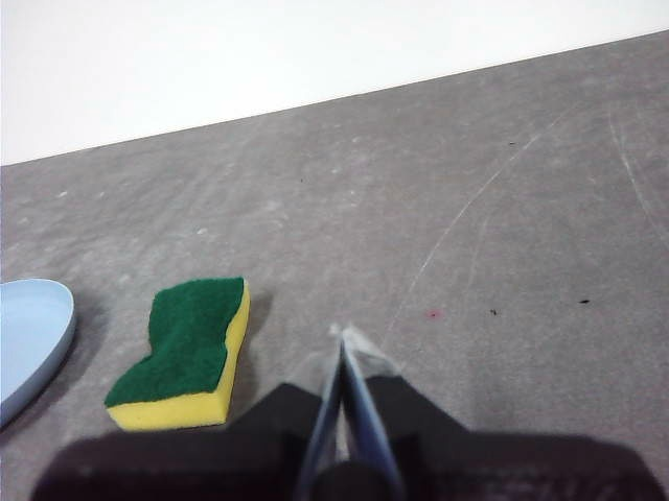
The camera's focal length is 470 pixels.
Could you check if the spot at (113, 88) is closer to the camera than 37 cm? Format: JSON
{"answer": false}
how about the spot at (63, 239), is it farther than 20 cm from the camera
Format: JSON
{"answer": true}
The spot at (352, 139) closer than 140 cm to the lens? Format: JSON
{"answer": true}
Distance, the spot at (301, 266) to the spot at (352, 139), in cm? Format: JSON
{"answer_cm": 26.3}
